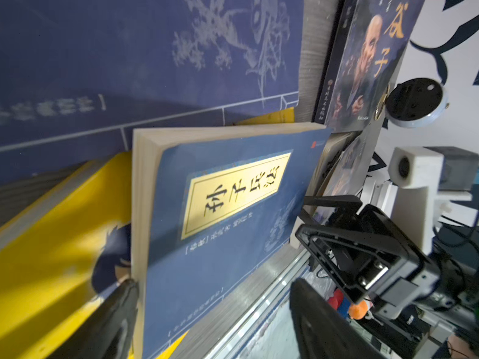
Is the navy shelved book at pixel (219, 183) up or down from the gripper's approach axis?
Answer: up
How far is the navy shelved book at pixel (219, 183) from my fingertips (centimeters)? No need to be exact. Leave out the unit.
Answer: 5
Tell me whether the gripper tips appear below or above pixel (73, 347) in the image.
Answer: above
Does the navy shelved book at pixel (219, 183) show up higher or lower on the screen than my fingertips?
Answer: higher
